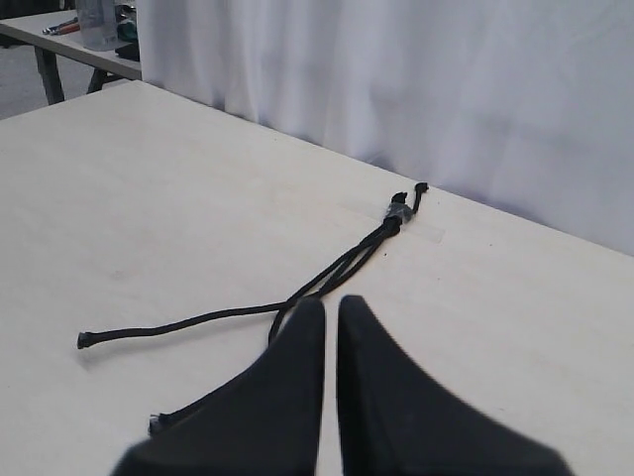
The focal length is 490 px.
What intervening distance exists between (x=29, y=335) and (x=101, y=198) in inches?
8.75

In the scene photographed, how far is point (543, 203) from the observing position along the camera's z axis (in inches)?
25.63

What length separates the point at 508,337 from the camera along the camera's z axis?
1.558ft

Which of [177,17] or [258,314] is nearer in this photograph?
[258,314]

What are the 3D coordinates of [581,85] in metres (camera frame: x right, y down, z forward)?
(0.304, -0.153, 0.564)

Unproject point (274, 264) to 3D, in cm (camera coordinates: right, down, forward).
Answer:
(-4.5, 4.9, 53.3)

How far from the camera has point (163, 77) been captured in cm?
92.2

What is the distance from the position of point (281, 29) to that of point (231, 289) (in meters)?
0.43

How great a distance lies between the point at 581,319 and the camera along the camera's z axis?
0.51 m

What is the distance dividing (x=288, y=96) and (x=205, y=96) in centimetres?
18.7

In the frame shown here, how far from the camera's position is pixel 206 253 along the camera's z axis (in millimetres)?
538

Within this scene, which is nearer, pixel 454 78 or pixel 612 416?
pixel 612 416

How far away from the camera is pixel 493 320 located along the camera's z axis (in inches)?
19.40

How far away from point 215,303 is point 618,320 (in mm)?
414

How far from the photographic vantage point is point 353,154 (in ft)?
2.54

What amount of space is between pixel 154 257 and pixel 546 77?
1.617 ft

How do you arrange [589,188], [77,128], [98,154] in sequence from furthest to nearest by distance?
[77,128]
[98,154]
[589,188]

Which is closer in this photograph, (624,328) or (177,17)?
(624,328)

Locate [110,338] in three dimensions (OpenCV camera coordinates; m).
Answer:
(-0.173, 0.100, 0.413)

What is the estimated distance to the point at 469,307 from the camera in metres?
0.51

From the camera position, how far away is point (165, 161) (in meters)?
0.70

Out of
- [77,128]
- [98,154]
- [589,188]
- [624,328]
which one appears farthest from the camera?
[77,128]

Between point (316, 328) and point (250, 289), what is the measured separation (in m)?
0.41
